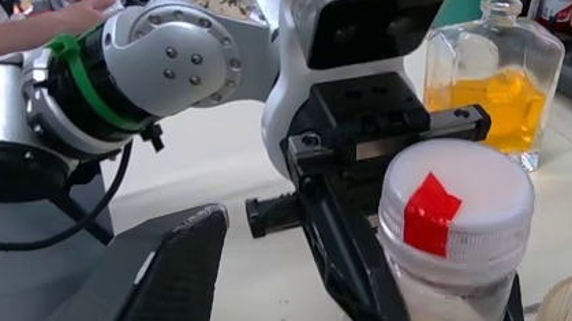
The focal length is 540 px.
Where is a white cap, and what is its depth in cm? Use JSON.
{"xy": [481, 212], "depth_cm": 11.4}
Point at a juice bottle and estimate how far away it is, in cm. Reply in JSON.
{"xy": [496, 62], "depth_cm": 39.8}
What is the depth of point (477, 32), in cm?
40.4
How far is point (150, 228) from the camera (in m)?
0.08
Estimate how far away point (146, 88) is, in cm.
26.7
